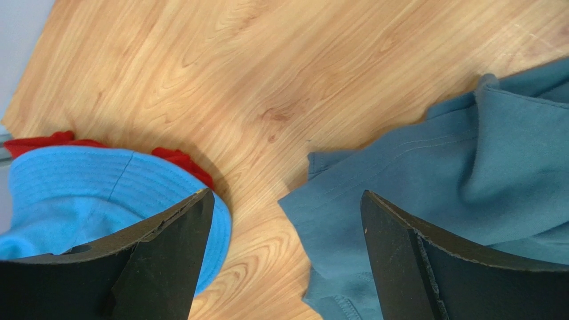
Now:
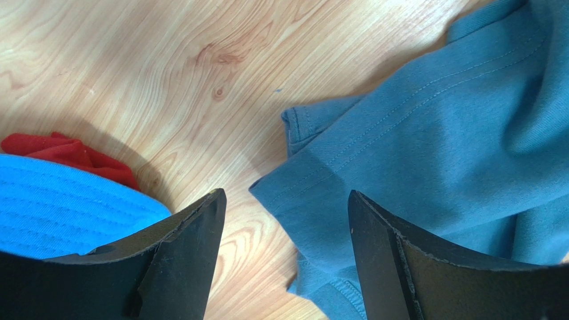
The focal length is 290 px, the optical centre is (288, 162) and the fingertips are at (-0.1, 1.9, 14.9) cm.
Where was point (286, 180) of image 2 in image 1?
[302, 199]
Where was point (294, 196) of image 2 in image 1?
[307, 212]
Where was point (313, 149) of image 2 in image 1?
[321, 179]
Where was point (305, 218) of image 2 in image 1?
[313, 230]
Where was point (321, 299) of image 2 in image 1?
[325, 312]
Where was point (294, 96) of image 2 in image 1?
[319, 145]
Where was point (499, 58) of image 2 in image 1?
[460, 134]
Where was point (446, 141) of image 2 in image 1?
[410, 184]
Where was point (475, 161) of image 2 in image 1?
[433, 203]
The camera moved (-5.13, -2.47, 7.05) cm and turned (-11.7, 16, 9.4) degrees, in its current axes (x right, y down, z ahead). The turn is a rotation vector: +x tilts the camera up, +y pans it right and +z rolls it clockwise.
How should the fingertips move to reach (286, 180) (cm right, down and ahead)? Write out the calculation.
Same point in image 1: (302, 199)
Lens distortion: small
Corrected for the turn = (302, 199) rotated by (11.7, -16, -9.4) degrees = (221, 144)
Shift in x = 221 - 286 = -65 px
Pixels from centre = 221 - 288 = -67 px
Depth = (focal length * move right - pixels from centre * move ahead) / shift = (290 * (-5.13) - (-67) * 7.05) / (-65) = (-1487.7 - (-472.35)) / (-65) = -1015.35 / (-65) = 15.6 cm
Right of the camera = (x - centre x) * depth / focal length = (286 - 288) * 15.6 / 290 = -0.1 cm
Down from the camera = (y - centre y) * depth / focal length = (180 - 162) * 15.6 / 290 = 1.0 cm
From the fingertips = (right, down, depth) - fingertips = (-0.1, 1.0, 15.6) - (-0.1, 1.9, 14.9) = (0.0, -0.9, 0.7) cm
Between the fingers? maybe
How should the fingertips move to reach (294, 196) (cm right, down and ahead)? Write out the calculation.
Same point in image 1: (307, 212)
Lens distortion: small
Corrected for the turn = (307, 212) rotated by (11.7, -16, -9.4) degrees = (229, 155)
Shift in x = 229 - 294 = -65 px
Pixels from centre = 229 - 288 = -59 px
Depth = (focal length * move right - pixels from centre * move ahead) / shift = (290 * (-5.13) - (-59) * 7.05) / (-65) = (-1487.7 - (-415.95)) / (-65) = -1071.75 / (-65) = 16.5 cm
Right of the camera = (x - centre x) * depth / focal length = (294 - 288) * 16.5 / 290 = 0.3 cm
Down from the camera = (y - centre y) * depth / focal length = (196 - 162) * 16.5 / 290 = 1.9 cm
From the fingertips = (right, down, depth) - fingertips = (0.3, 1.9, 16.5) - (-0.1, 1.9, 14.9) = (0.4, 0.0, 1.6) cm
Between the fingers? maybe
